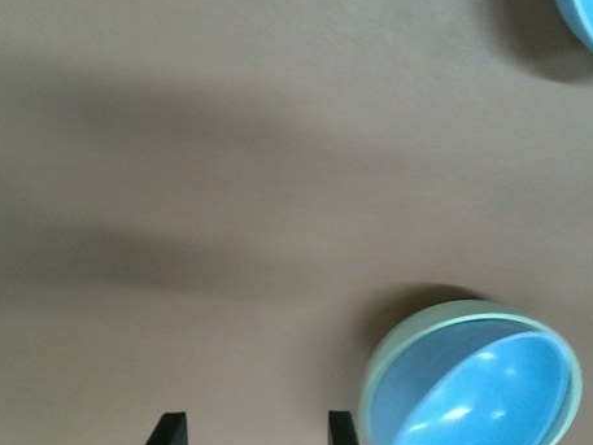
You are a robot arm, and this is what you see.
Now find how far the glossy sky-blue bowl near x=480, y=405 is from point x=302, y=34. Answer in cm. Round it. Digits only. 26
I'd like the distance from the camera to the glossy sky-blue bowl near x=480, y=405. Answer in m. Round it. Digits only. 0.33
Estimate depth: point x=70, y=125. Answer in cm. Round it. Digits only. 28
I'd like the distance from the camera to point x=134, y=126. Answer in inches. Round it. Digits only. 11
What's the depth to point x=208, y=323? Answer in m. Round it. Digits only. 0.33
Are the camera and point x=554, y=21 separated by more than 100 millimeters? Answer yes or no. yes
